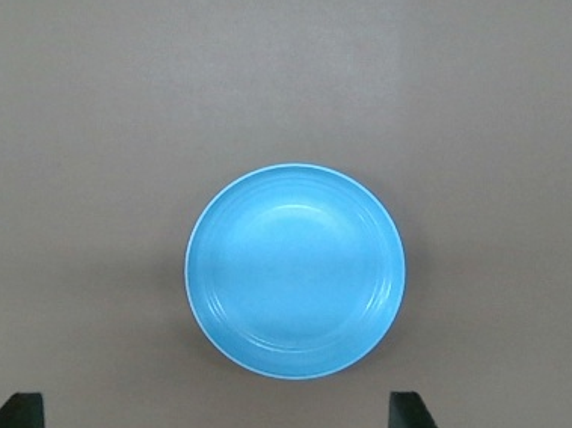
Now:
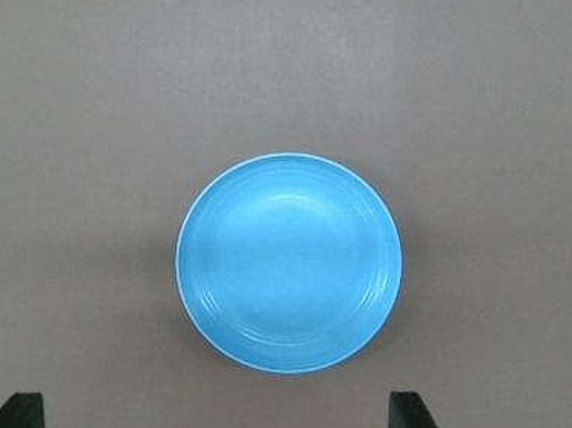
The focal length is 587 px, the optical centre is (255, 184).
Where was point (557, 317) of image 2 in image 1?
[557, 327]
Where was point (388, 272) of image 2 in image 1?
[392, 281]
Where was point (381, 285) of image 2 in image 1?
[384, 294]
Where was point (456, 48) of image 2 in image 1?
[459, 65]
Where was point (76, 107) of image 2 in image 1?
[89, 117]
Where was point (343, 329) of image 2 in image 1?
[347, 336]
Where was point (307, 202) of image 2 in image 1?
[313, 212]
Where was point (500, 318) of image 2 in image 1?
[501, 328]
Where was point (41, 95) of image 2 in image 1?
[56, 105]
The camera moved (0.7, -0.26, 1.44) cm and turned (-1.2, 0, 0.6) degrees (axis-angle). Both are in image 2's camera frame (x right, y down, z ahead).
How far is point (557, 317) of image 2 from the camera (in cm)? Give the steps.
Match in image 1: (557, 327)
Lens distortion: small
Corrected for the turn = (557, 327) rotated by (1.2, 0, -0.6) degrees = (557, 311)
Parallax in y = 311 - 317 = -6 px, too small to triangulate
Depth ~ 53.3 cm
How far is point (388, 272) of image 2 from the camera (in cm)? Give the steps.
Match in image 1: (392, 281)
Lens distortion: small
Corrected for the turn = (392, 281) rotated by (1.2, 0, -0.6) degrees = (393, 267)
Parallax in x = 393 - 388 = 5 px, too small to triangulate
Depth ~ 51.0 cm
